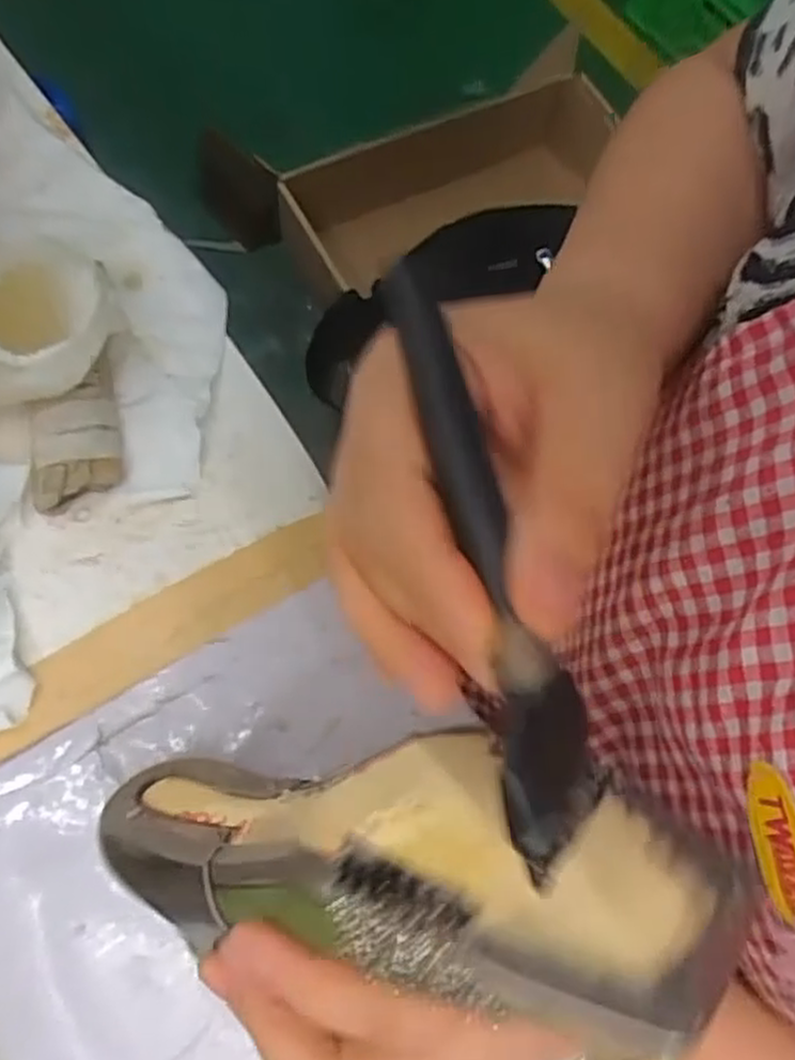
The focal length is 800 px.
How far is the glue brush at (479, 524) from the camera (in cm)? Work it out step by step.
Opposite edges: (403, 261), (550, 869)
Actual span parallel to the image plane ≈ 14.4 cm
Apparent span = √((550 - 403)² + (869 - 261)²) = 626 px
Distance from the camera = focal length × actual span / apparent span = 800 × 14.4 / 626 = 18.4 cm
